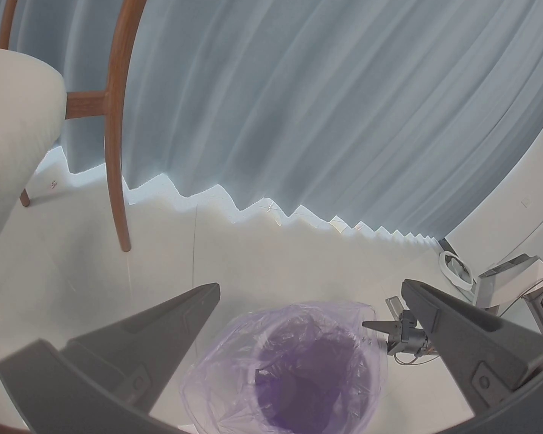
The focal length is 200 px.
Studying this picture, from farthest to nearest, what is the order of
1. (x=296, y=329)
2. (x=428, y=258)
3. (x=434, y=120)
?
(x=428, y=258), (x=434, y=120), (x=296, y=329)

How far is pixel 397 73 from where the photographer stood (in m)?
0.40

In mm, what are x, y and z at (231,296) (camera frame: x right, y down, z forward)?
(-113, 218, 529)

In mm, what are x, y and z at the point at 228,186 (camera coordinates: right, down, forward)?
(-158, -109, 709)

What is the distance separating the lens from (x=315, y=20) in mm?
319

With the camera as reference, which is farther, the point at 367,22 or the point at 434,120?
the point at 434,120

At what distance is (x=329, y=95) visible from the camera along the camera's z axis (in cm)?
49.1

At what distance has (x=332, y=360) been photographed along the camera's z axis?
1.039 feet

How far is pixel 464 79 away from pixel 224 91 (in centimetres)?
85.5

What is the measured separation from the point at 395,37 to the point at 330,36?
0.22m

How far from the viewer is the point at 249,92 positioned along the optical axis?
446mm

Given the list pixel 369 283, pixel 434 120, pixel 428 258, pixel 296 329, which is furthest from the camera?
pixel 428 258

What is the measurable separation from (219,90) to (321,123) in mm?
334

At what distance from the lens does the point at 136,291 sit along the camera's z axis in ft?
1.37

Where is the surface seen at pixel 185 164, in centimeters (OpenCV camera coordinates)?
(-25.1, -14.5, 54.3)

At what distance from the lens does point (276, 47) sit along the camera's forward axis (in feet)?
1.19

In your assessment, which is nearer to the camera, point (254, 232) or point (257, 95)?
point (257, 95)

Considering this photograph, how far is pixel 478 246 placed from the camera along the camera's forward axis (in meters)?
1.27

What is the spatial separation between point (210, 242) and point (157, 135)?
34.2 cm

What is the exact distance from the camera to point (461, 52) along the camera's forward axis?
0.32 m

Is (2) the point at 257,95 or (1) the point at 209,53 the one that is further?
(2) the point at 257,95

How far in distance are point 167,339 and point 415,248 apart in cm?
170.1

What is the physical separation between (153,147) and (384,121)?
752mm
